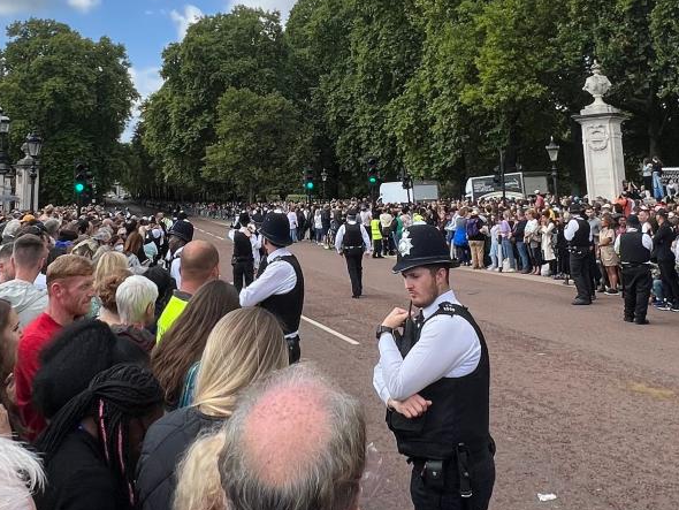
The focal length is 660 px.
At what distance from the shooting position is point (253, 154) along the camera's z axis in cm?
4626

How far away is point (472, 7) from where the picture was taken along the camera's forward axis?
29.5 metres

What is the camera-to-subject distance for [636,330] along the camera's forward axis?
36.4ft

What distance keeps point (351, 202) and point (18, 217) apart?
21359mm

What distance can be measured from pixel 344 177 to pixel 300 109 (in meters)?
6.45

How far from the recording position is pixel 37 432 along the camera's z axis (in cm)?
325

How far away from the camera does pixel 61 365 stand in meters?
2.63

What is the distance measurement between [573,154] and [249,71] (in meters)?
26.0

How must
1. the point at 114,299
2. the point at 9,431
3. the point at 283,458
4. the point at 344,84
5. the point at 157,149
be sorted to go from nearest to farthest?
the point at 283,458, the point at 9,431, the point at 114,299, the point at 344,84, the point at 157,149

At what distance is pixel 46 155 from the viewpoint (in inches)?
1695

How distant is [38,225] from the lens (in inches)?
393

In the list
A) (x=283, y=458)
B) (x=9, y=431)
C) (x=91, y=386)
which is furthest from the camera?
(x=9, y=431)

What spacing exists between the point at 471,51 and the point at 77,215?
62.4 ft

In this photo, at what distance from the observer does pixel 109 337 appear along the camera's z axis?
278 centimetres

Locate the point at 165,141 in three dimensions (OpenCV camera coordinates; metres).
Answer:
(-14.03, -9.18, 52.92)

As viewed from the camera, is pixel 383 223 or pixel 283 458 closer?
pixel 283 458

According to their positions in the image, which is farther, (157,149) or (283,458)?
(157,149)

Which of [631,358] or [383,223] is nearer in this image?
[631,358]

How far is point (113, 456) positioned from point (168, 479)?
245mm

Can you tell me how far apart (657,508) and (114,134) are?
48.4 meters

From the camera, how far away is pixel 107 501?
2110mm

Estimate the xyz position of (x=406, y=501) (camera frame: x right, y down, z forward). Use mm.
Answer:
(496, 1817, 4997)

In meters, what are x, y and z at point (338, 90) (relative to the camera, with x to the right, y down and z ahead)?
(-0.05, -10.79, 43.09)
